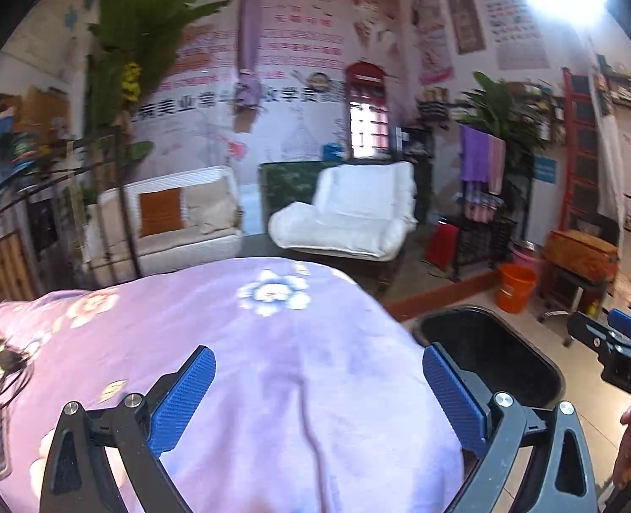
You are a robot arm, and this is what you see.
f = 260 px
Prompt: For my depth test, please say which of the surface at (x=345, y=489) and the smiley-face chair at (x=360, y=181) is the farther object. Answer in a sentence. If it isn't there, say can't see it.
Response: can't see it

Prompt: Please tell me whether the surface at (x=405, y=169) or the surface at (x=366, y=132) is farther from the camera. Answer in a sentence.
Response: The surface at (x=366, y=132) is further away.

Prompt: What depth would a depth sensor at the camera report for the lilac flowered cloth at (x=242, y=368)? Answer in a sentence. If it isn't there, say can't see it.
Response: Its depth is about 0.31 m.

